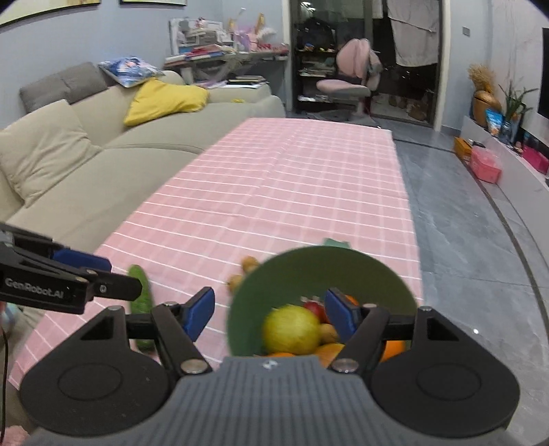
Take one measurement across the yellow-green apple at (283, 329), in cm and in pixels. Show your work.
Actual size ≈ 6.2 cm
Opposite edges: (261, 329), (320, 329)
Size in pixels = 320 − 261 = 59 px
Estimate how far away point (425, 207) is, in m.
1.188
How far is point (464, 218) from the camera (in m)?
1.099
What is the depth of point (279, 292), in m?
0.313
